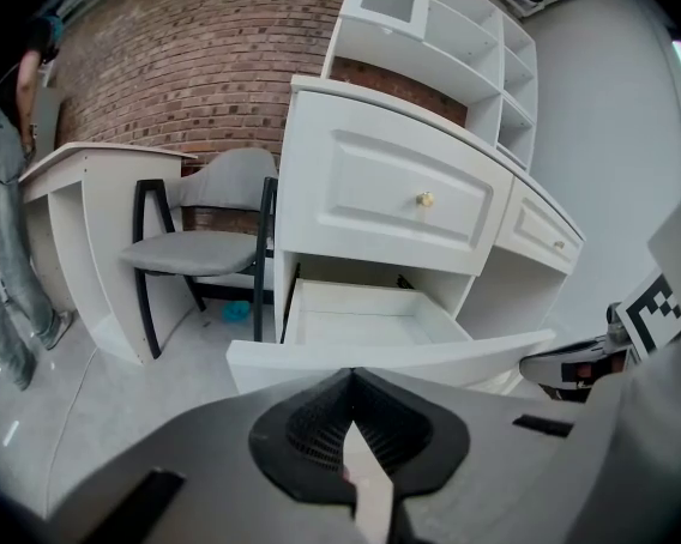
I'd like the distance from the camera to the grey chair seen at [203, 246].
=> 447 mm
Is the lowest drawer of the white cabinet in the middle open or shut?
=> The lowest drawer is pulled open.
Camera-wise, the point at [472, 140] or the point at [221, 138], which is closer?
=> the point at [472, 140]
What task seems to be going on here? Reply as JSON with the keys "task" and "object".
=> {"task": "opening or closing a drawer", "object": "white cabinet drawer"}
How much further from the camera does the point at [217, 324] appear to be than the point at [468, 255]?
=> 461 mm
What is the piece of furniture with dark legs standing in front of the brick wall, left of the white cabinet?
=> A grey chair with armrests
